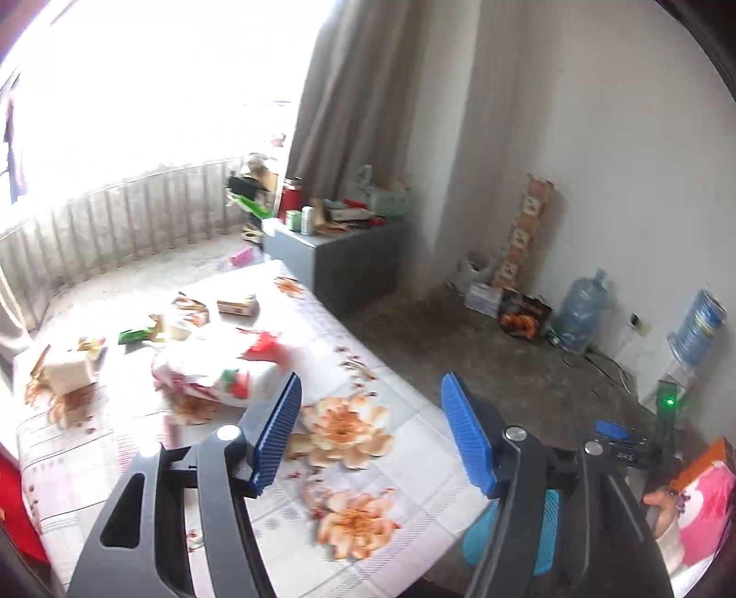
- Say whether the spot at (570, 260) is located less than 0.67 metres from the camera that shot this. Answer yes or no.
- No.
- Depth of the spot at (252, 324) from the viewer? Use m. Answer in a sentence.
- The camera is separated from the spot at (252, 324) by 0.448 metres.
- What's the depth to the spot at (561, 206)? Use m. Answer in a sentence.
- The estimated depth of the spot at (561, 206) from the camera is 1.223 metres.
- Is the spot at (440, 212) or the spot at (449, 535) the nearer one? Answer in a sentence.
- Measured from the camera, the closer of the spot at (440, 212) and the spot at (449, 535) is the spot at (449, 535).
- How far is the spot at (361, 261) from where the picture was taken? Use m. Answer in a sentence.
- Seen from the camera, the spot at (361, 261) lies at a depth of 1.141 metres.
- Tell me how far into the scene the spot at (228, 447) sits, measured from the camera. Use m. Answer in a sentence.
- From the lens, the spot at (228, 447) is about 0.062 metres away.
